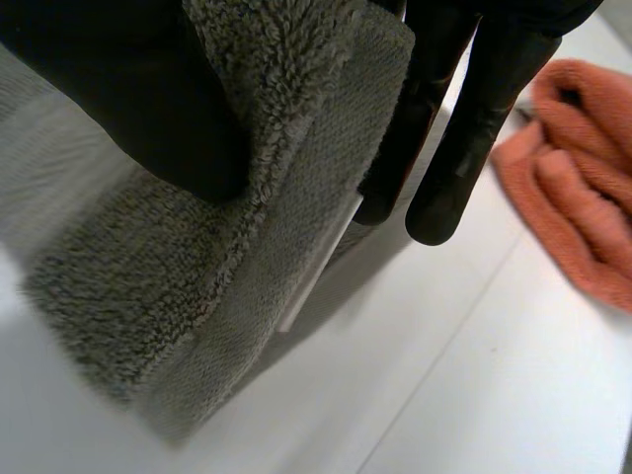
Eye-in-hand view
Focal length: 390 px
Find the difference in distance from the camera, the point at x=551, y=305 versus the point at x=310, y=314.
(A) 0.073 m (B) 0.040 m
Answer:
(A)
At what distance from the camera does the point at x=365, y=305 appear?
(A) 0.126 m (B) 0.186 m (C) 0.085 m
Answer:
(B)
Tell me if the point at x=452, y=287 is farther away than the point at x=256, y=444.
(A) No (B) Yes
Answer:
(B)
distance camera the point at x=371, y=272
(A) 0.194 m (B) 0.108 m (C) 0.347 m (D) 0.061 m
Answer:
(A)
